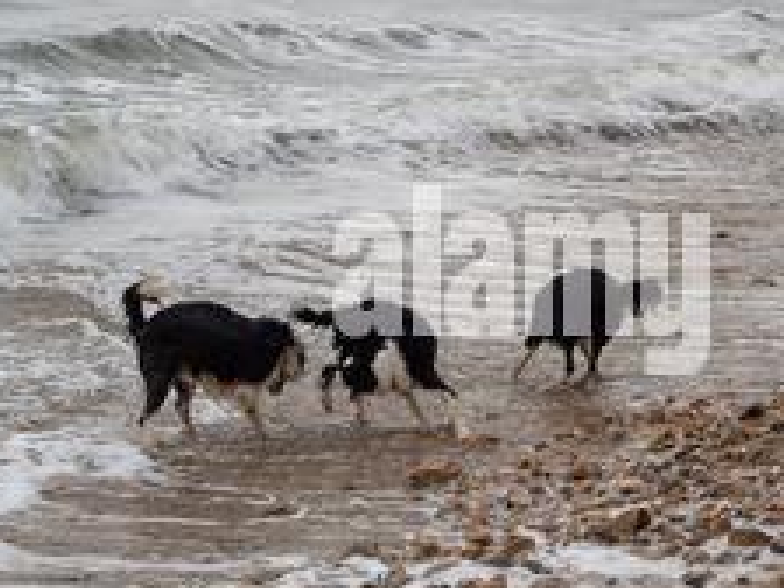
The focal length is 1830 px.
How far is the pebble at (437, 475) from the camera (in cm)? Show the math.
Edges: (407, 479), (461, 470)
Real size ~ 28.6 cm
Size in pixels = sqrt((461 - 407)**2 + (479 - 470)**2) = 55 px
Depth = focal length * real size / size in pixels = 1830 * 28.6 / 55 = 951.6 cm
